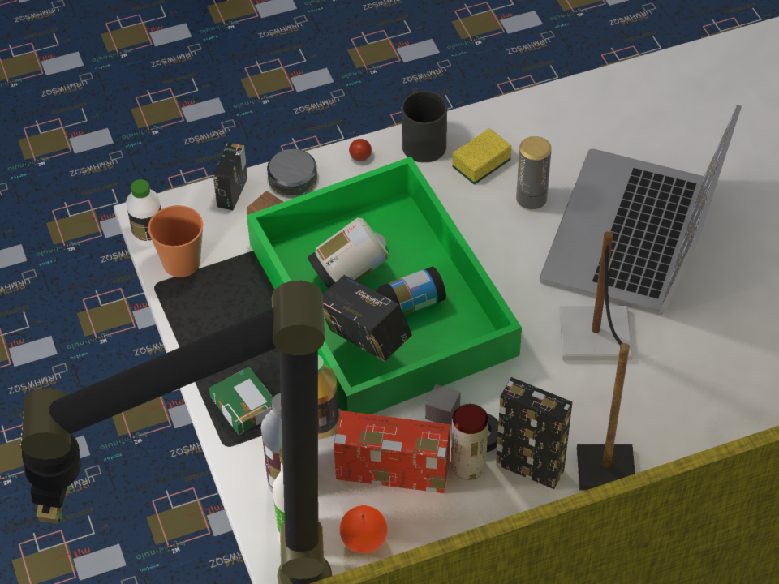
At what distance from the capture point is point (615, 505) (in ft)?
7.47

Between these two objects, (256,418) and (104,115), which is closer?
(256,418)

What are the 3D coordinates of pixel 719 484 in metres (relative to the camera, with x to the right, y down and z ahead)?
(0.429, 0.251, 2.340)

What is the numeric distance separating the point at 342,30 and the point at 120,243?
2.669 feet

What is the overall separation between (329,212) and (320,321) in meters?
0.95

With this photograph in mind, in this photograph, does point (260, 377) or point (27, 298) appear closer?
point (260, 377)

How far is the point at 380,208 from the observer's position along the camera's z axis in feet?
10.02

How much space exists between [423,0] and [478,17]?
14.5 centimetres

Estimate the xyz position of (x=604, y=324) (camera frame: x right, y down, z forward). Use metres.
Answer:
(0.344, 0.051, 2.883)

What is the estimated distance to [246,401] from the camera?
9.129ft

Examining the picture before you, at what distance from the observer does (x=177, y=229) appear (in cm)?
297.6

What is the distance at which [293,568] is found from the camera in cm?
251.0

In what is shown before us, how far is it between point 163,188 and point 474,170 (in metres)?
1.17

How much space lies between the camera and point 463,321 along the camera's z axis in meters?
2.90

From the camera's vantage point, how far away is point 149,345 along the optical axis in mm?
3759

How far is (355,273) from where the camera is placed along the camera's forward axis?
2890 millimetres

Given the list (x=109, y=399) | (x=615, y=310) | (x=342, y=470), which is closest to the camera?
(x=109, y=399)
